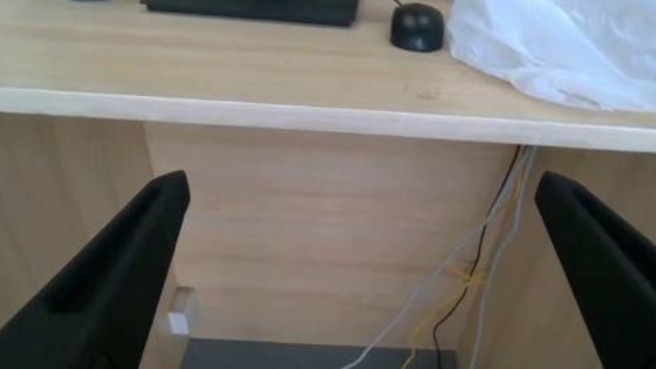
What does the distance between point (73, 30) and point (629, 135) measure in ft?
1.619

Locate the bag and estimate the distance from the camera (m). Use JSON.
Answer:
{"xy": [607, 15], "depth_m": 0.316}

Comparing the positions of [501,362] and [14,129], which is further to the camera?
[501,362]

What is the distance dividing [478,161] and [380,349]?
57.3 cm

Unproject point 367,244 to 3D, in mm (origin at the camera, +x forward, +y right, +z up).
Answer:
(980, 84, -134)

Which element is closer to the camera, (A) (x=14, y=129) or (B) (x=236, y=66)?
(B) (x=236, y=66)

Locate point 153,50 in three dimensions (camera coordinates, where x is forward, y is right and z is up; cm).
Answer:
(40.4, -15.7, 12.0)

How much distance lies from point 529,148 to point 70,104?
28.80 inches

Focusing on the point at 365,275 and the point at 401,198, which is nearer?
the point at 401,198

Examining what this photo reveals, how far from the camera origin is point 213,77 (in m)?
0.363

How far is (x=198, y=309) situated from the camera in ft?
3.523

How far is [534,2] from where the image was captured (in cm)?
35.1

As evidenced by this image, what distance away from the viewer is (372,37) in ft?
1.487

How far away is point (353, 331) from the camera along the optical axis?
113.2 centimetres

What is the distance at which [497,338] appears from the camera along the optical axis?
0.946 m

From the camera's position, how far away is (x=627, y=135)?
32.7cm

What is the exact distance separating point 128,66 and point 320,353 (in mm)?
938

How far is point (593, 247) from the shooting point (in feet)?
0.338
